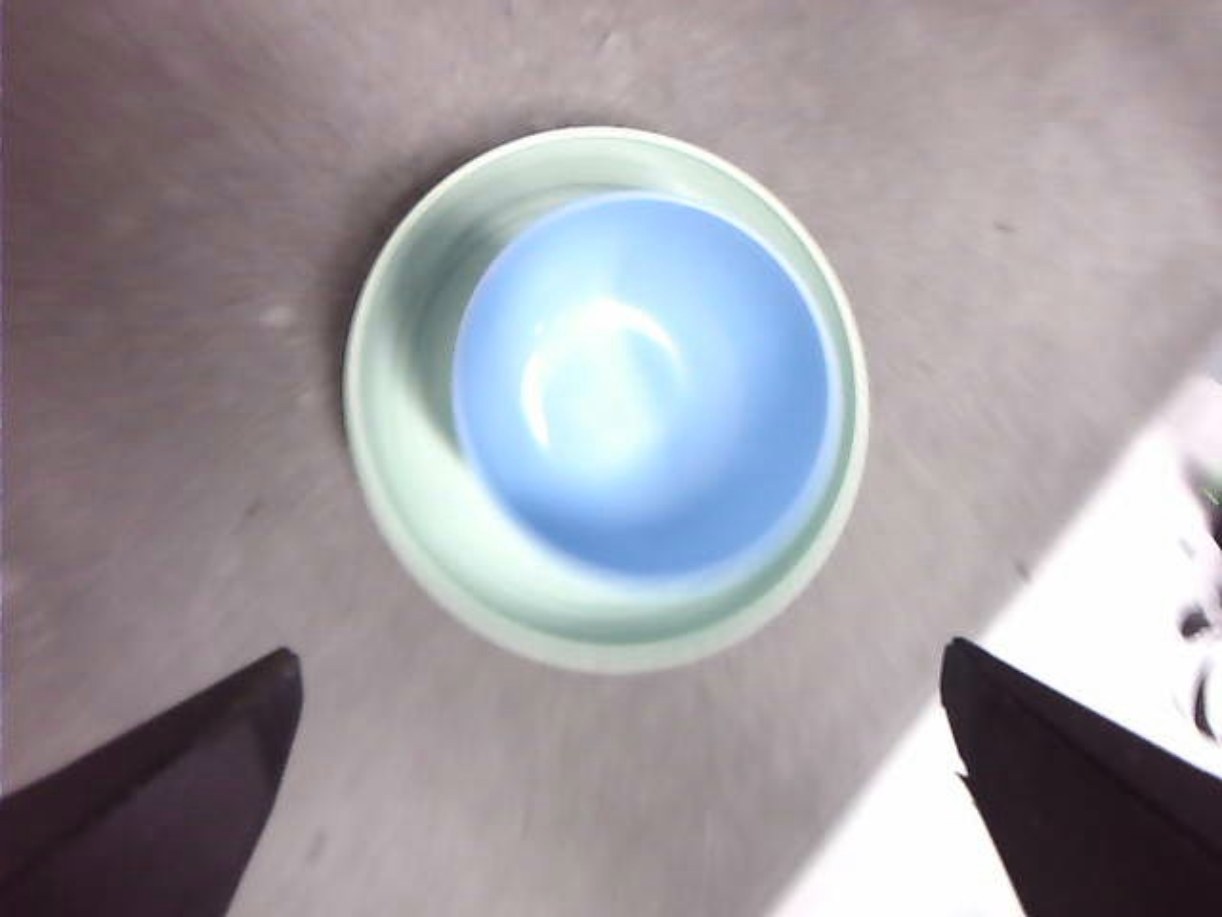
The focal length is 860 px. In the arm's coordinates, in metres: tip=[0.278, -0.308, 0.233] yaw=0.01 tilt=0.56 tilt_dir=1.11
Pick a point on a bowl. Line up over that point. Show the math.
Bowl: at (566, 606)
Going straight down, the gripper lands at: (480, 615)
Gap right in the image: about 0.032 m
Gap up in the image: about 0.003 m
Image right, in the arm's axes = (cos(yaw), sin(yaw)) = (cos(0.01), sin(0.01)) = (1.000, 0.010)
Image up, in the arm's axes = (-sin(yaw), cos(yaw)) = (-0.010, 1.000)
Move = gap right * image right + gap up * image up = 0.032 * (1.000, 0.010) + 0.003 * (-0.010, 1.000) = (0.032, 0.003) m
Goal = tip + move = (0.278, -0.308) + (0.032, 0.003) = (0.310, -0.305) m
Distance to move = sqrt(0.032^2 + 0.003^2) = 0.032 m
Lined up before the move (within 0.02 m)? 0.032 >= 0.02, so no
